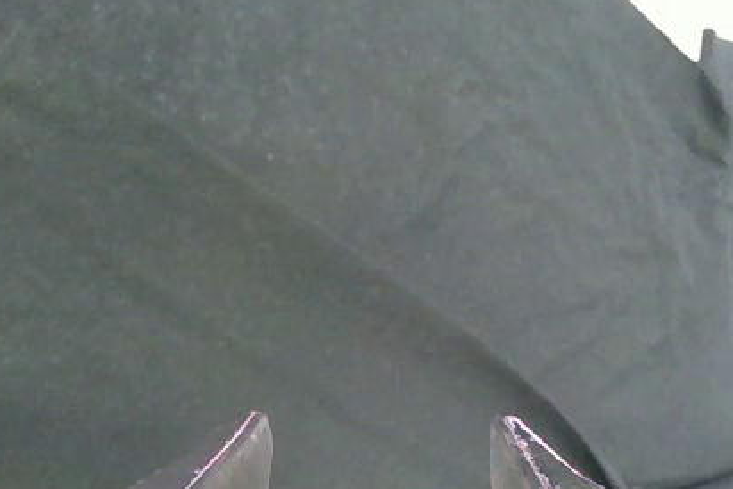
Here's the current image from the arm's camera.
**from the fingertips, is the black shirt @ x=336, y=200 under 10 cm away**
Nope

